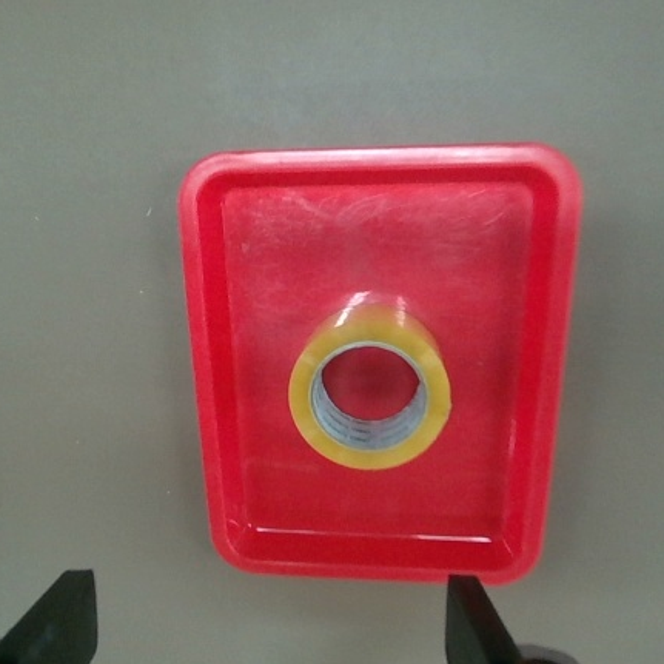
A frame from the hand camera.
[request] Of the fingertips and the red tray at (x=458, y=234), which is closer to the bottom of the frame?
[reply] The fingertips are nearer the bottom of the frame than the red tray at (x=458, y=234).
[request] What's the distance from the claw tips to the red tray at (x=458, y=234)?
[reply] That's about 31.8 centimetres.
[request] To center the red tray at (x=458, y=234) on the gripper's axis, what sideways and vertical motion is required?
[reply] Shift 11.3 centimetres right and 12.6 centimetres up.
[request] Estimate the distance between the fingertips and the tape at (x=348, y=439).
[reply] Distance is 27.7 centimetres.
